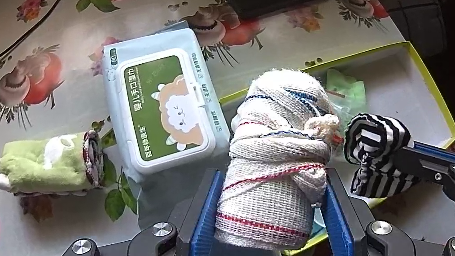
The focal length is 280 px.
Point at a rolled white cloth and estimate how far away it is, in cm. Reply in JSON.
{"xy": [274, 159], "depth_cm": 10.3}
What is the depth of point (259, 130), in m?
0.109
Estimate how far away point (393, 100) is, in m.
0.339
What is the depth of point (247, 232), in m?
0.092
